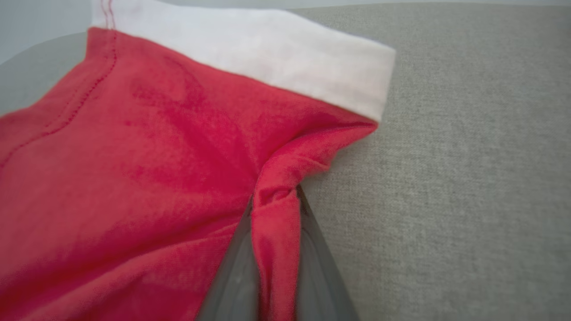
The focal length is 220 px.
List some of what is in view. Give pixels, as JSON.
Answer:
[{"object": "garment", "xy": [133, 156]}]

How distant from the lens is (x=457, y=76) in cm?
12.8

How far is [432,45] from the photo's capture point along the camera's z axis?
5.88 inches

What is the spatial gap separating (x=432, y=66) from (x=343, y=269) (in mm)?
138

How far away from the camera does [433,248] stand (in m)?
0.083

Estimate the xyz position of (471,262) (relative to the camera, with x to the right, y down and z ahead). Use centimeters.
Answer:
(6.8, 3.2, 7.8)

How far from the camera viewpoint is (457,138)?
105 mm

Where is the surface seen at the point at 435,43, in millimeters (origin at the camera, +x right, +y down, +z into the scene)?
(107, -96, 151)

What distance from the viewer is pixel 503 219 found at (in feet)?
0.273

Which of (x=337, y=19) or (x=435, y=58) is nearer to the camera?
(x=435, y=58)

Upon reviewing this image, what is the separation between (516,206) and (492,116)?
5.1 centimetres

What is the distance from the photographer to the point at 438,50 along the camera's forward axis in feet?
0.479

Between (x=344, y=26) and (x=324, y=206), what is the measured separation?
0.172m

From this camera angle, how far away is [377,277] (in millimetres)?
81

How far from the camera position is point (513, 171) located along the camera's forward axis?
0.092 meters

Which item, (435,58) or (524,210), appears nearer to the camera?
(524,210)

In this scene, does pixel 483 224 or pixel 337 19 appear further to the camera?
pixel 337 19
